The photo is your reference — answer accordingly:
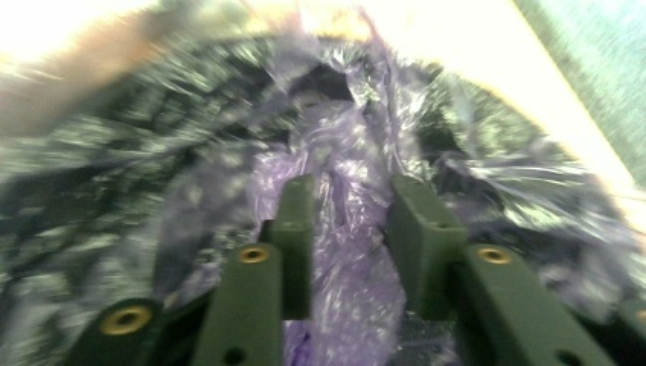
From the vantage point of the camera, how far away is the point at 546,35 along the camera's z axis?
1.189m

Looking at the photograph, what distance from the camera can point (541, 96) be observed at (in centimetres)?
42.3

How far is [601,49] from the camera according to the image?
3.849 feet

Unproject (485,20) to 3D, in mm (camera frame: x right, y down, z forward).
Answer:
(224, -223, 452)

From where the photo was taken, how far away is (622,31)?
119.0 cm

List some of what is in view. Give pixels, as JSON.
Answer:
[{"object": "purple bag", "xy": [343, 305]}]

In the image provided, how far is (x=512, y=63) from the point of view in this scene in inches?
17.16

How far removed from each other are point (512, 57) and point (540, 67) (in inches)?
1.49

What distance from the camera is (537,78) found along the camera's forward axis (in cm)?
43.0

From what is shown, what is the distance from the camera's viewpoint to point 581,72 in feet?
3.774

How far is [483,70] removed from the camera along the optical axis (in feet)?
1.419

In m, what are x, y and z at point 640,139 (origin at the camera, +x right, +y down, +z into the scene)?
(1.050, -0.142, 1.087)

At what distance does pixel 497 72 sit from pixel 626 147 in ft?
3.301
